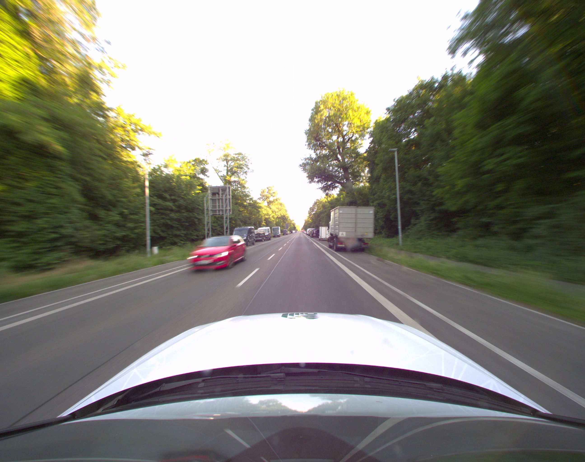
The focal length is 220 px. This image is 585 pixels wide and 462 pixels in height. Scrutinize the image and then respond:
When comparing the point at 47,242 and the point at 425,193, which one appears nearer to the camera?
the point at 47,242

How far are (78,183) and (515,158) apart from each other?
25.3 metres

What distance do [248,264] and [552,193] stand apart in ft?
48.4

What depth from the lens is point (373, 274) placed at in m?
7.79

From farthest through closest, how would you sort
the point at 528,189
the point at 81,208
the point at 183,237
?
the point at 183,237 > the point at 81,208 > the point at 528,189

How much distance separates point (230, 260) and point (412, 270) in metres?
7.55

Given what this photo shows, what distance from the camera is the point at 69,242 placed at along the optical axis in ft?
42.1

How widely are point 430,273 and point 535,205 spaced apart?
558 cm

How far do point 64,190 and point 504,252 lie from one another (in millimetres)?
20968

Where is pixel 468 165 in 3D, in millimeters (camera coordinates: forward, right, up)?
(11599, 9110, 3340)

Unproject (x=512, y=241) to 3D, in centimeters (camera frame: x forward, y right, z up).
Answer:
(939, 928, -50)

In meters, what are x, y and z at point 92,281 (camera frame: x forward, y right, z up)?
(8.65, -8.07, -2.02)

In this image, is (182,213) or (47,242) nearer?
(47,242)

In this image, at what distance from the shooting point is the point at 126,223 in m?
17.2

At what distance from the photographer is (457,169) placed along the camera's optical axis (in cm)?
1110

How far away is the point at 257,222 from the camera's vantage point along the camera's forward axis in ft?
224

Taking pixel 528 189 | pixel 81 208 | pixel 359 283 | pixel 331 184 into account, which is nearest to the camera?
pixel 359 283

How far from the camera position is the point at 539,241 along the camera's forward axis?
26.1ft

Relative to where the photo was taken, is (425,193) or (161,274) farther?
(425,193)

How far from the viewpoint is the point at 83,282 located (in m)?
8.43

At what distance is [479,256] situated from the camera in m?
9.97

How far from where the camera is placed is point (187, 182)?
23.1 metres

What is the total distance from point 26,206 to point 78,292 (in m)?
8.58
